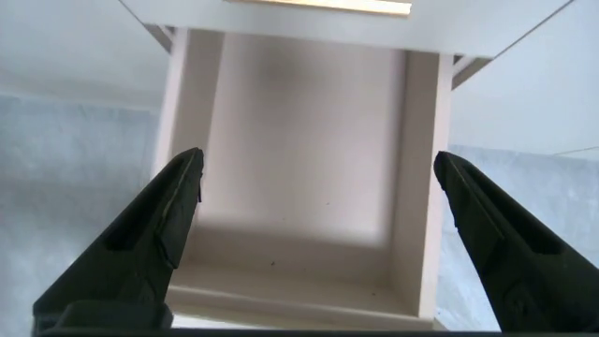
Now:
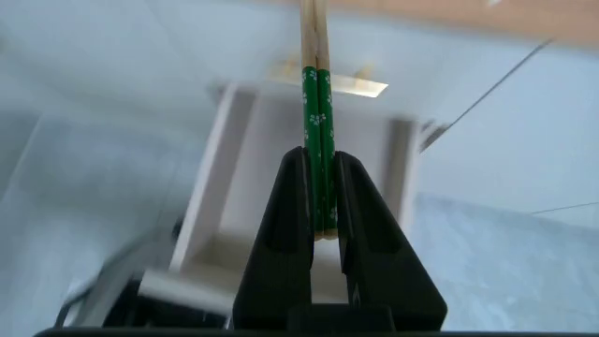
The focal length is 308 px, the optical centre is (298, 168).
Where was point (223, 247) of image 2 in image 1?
[206, 239]
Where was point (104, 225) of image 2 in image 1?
[75, 215]
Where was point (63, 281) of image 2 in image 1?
[42, 280]
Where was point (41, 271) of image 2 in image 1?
[16, 274]
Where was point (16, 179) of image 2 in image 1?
out of view
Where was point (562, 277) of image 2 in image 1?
[582, 216]
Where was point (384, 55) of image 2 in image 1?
out of view
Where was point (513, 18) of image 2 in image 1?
out of view
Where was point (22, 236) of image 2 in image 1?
out of view
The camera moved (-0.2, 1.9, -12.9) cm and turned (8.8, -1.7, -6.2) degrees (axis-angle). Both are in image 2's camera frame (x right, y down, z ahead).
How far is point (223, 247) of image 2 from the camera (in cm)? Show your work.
In image 1: (206, 239)
Lens distortion: small
Corrected for the turn = (206, 239) rotated by (-8.8, 1.7, 6.2) degrees = (202, 280)
Parallax in y = 280 - 247 = 33 px
Pixels from centre = 280 - 168 = 112 px
Depth = (focal length * move down - pixels from centre * move ahead) / parallax = (308 * 1.9 - 112 * (-12.9)) / 33 = (585.2 - (-1444.8)) / 33 = 2030 / 33 = 61.5 cm
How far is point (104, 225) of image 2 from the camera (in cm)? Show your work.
In image 1: (75, 215)
Lens distortion: small
Corrected for the turn = (75, 215) rotated by (-8.8, 1.7, 6.2) degrees = (76, 239)
Parallax in x = 76 - 104 = -28 px
Pixels from centre = 76 - 298 = -222 px
Depth = (focal length * move right - pixels from centre * move ahead) / parallax = (308 * (-0.2) - (-222) * (-12.9)) / (-28) = (-61.6 - 2863.8) / (-28) = -2925.4 / (-28) = 104.5 cm
